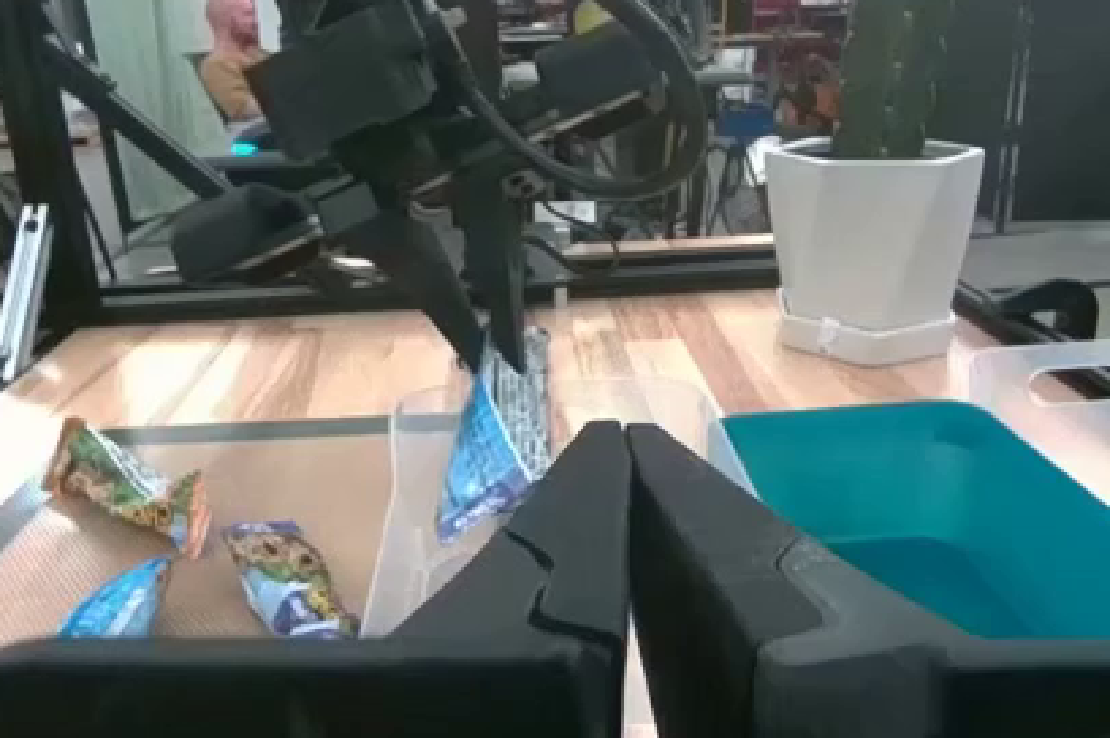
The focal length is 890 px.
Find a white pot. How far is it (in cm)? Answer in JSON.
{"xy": [869, 215], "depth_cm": 58.8}
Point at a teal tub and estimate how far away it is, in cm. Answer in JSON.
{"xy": [910, 484], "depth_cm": 40.6}
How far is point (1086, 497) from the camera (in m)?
0.33
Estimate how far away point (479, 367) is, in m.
0.33
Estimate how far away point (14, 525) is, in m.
0.46
